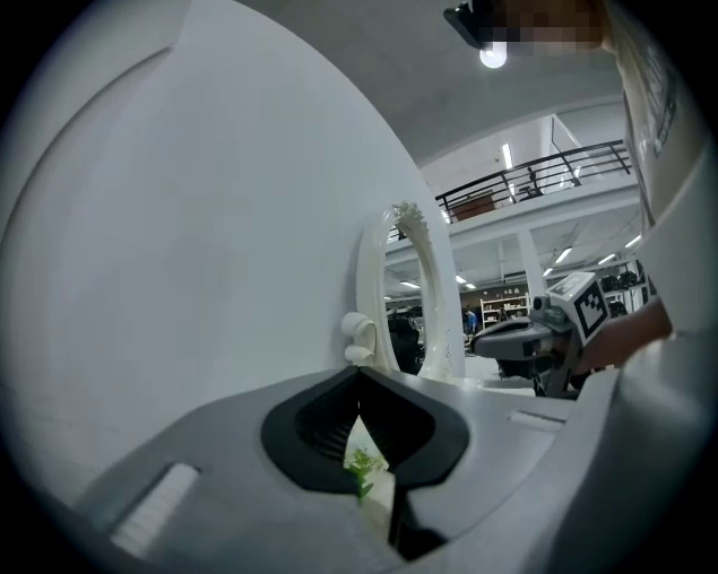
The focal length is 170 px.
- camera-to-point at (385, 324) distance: 15 in.
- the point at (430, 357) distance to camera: 26 in.
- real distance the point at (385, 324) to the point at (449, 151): 196 in.
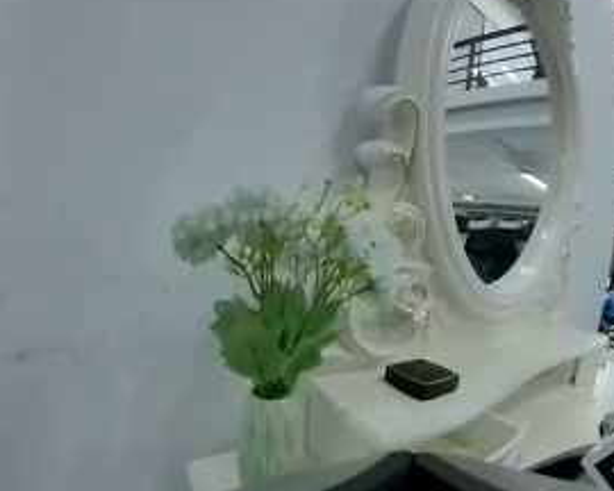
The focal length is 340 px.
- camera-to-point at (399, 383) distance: 14 in.
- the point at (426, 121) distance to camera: 15 in.
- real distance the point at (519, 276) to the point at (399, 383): 17 in.
